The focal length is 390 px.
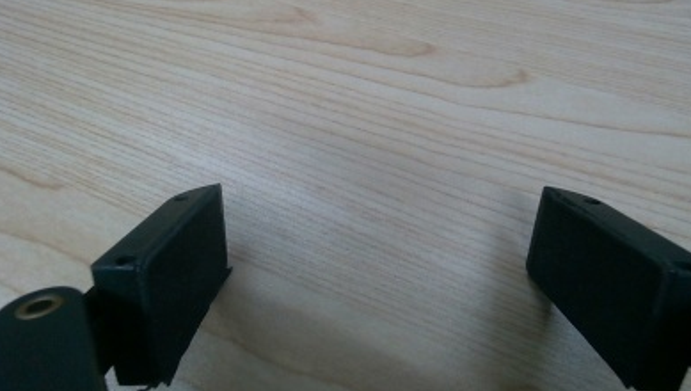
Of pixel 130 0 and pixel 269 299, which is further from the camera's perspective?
pixel 130 0

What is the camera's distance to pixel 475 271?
0.331 feet

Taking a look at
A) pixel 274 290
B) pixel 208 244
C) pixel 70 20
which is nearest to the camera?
pixel 208 244

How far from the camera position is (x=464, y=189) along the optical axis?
4.39 inches

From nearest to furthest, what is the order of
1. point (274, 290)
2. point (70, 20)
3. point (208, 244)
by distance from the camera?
point (208, 244)
point (274, 290)
point (70, 20)

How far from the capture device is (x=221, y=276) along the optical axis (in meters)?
0.097

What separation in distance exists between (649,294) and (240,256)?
8.6 centimetres

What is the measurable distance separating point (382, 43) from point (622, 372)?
0.116 meters

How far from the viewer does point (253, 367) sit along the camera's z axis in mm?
90

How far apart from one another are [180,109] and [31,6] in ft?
0.283

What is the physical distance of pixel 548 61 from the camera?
0.134 metres

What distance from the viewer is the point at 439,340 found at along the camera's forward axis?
0.305 ft

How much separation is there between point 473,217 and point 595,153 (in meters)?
0.046

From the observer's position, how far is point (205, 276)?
0.078 metres

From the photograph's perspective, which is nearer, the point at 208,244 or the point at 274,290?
the point at 208,244

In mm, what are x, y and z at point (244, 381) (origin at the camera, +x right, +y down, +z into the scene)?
(-23, 43, 88)

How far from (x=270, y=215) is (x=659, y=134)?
0.122 m

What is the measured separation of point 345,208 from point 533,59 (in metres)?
0.088

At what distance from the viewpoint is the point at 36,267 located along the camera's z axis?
0.100 meters

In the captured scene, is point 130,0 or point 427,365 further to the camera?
point 130,0

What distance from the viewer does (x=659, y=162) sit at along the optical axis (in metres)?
0.116

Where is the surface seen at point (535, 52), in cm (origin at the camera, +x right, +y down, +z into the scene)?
(6.7, -5.1, 13.6)

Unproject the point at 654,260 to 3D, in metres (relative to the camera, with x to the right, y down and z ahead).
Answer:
(0.048, 0.010, 0.060)
